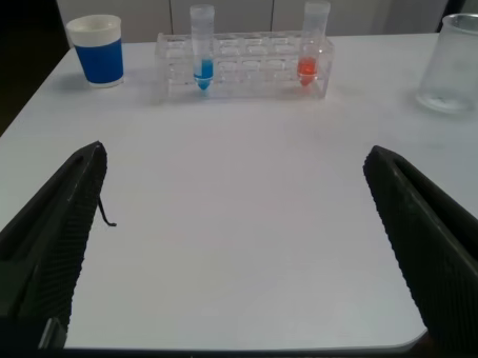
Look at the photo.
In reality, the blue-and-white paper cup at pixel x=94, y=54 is 63 mm wide.
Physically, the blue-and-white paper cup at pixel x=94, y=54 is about 107 mm in length.
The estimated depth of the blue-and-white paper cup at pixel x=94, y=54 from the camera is 488 mm.
